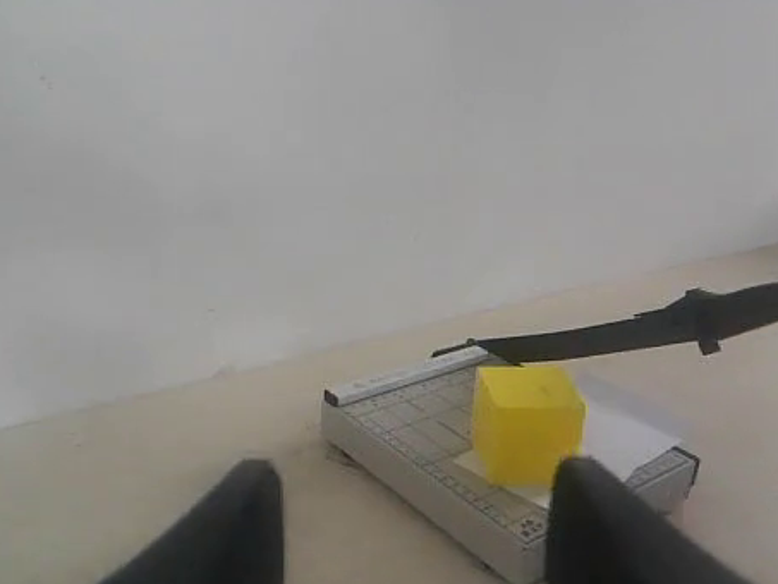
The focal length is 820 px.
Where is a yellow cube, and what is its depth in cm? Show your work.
Location: (529, 407)
Edges: (528, 368), (528, 485)
Apparent size = 485 − 368 = 117 px
Physical size ≈ 8.0 cm
Depth = focal length × physical size / apparent size = 820 × 8.0 / 117 = 56.1 cm
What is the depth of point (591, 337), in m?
0.65
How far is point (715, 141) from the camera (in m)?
1.09
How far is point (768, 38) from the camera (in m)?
1.07
